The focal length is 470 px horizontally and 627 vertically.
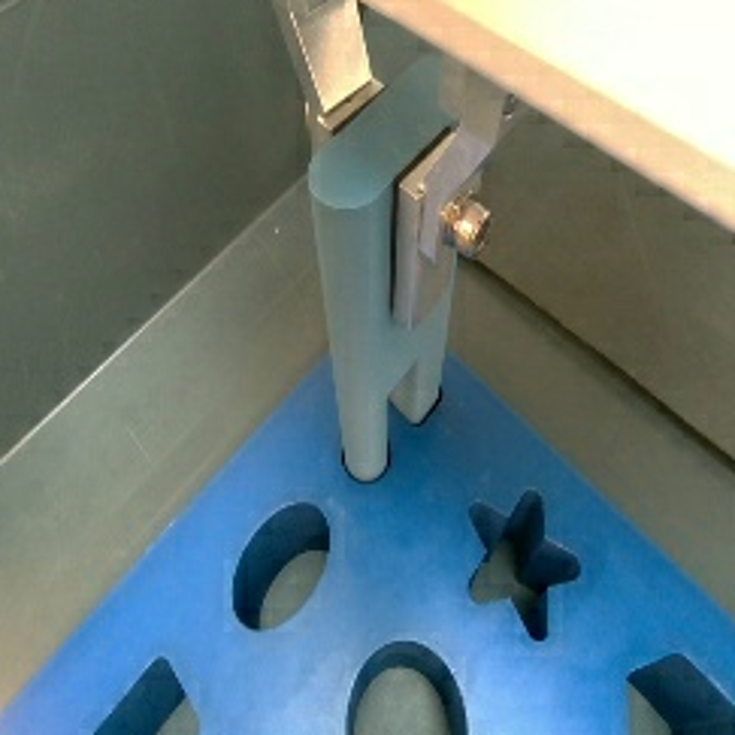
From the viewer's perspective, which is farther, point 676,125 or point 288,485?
point 288,485

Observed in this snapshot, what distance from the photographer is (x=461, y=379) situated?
9.10 inches

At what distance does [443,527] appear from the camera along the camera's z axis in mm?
200

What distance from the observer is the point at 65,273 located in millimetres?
272

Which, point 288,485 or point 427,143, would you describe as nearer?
point 427,143

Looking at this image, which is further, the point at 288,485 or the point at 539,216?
the point at 539,216

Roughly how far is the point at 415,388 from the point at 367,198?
0.332ft

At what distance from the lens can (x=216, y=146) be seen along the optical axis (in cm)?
31.6

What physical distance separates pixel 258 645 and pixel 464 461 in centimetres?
10.3

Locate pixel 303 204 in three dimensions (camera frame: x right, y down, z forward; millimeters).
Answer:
(-49, -95, 363)

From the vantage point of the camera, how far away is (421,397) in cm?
20.9

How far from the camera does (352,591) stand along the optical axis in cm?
18.9

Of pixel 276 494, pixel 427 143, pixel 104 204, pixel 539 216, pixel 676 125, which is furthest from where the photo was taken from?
pixel 539 216

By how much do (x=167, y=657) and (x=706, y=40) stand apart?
0.672 feet

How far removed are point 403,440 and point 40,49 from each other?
233 millimetres

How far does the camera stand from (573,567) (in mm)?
196

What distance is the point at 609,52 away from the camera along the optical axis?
0.07m

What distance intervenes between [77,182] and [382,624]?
242mm

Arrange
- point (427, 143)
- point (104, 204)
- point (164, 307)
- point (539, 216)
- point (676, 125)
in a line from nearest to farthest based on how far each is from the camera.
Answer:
point (676, 125) → point (427, 143) → point (104, 204) → point (539, 216) → point (164, 307)

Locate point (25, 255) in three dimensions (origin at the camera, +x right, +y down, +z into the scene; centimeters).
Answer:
(-18.9, -4.6, 25.5)

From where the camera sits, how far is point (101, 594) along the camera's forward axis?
23.9 centimetres

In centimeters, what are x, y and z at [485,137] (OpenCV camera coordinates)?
(2.4, -3.6, 9.7)

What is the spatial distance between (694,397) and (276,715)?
249mm
